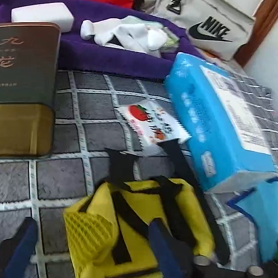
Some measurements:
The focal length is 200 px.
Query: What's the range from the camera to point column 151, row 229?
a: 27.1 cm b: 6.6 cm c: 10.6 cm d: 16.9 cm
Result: c
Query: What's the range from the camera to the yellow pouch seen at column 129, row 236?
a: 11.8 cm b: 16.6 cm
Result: a
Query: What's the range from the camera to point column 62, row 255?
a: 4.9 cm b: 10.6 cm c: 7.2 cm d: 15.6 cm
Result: b
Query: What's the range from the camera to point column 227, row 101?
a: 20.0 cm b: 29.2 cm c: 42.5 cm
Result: a
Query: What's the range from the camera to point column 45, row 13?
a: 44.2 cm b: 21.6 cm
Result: b
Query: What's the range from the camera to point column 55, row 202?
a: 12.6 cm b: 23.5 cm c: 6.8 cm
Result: a
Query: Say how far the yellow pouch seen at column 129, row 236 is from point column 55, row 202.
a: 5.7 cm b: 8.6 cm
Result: a
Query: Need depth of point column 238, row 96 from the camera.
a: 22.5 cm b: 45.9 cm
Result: a
